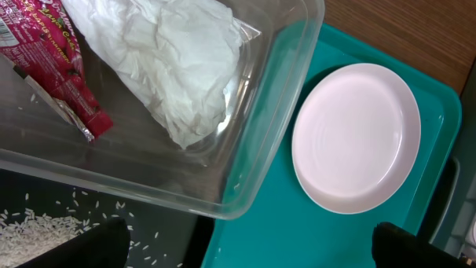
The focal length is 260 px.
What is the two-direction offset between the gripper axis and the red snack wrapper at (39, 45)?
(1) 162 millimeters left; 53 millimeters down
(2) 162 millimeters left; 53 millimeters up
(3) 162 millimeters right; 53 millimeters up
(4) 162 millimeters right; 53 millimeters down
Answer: (2) 162 millimeters left; 53 millimeters up
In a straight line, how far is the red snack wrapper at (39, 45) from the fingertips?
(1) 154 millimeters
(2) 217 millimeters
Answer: (2) 217 millimeters
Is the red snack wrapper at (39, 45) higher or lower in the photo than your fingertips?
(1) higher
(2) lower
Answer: (1) higher
